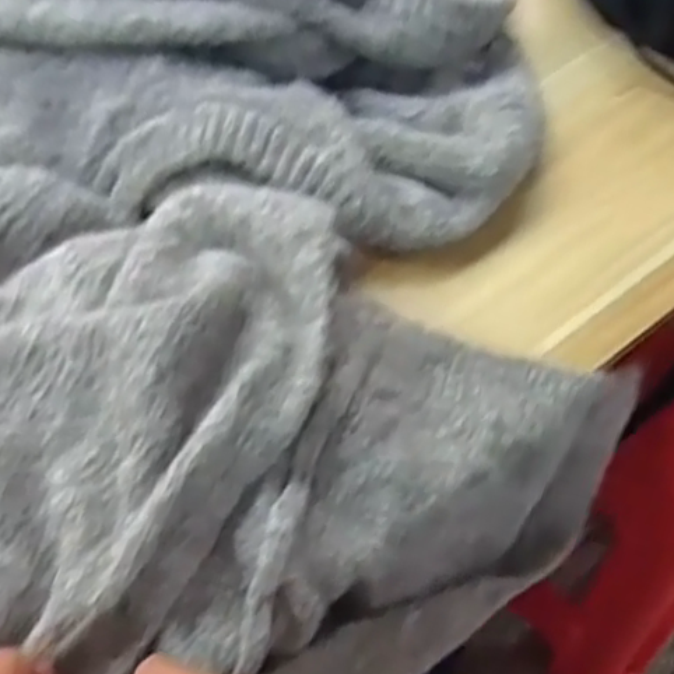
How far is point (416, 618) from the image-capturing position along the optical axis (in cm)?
53.1

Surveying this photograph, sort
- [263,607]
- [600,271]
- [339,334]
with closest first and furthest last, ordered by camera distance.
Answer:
[263,607] → [339,334] → [600,271]

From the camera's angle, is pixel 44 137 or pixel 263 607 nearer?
pixel 263 607

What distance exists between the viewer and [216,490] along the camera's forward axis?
450mm

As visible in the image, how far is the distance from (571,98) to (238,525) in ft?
1.331

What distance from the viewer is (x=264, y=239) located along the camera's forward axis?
49.9cm

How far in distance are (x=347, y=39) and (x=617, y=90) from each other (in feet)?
0.671

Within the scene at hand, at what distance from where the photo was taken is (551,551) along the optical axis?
0.594 metres

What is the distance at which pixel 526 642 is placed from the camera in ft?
3.561

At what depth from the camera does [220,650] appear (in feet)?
1.470

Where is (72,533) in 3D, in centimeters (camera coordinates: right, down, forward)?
(-12.9, 9.8, 44.4)

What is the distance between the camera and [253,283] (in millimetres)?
500

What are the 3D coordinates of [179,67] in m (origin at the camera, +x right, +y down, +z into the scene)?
(-0.092, -0.161, 0.569)

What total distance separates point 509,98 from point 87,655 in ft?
1.419

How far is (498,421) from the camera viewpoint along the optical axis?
0.506 meters

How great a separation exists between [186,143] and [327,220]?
118mm

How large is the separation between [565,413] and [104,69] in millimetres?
351

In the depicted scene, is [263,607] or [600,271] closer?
[263,607]

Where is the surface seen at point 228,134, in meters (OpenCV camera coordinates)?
(-0.062, -0.119, 0.551)

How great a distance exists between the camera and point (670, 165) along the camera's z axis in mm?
606

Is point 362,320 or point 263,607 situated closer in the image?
point 263,607

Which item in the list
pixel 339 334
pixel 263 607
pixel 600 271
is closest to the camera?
pixel 263 607

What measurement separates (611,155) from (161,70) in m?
0.304
